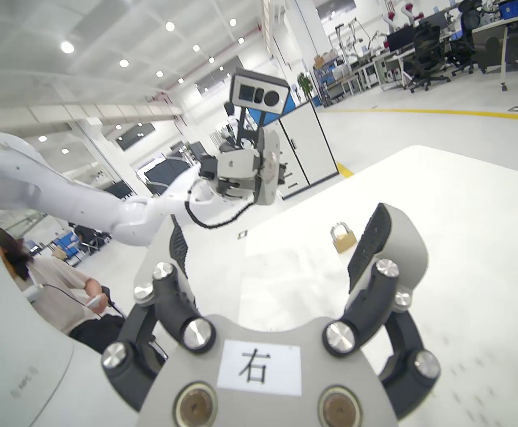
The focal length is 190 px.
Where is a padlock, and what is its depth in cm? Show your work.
Location: (344, 239)
Edges: (333, 241), (351, 231)
Apparent size = sqrt((351 - 333)^2 + (241 - 231)^2) = 21 px
True size ≈ 4.1 cm
Depth = focal length * true size / apparent size = 190 * 4.1 / 21 = 37.1 cm
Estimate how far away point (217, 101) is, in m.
5.93
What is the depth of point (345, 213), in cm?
47.9
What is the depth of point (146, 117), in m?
5.98
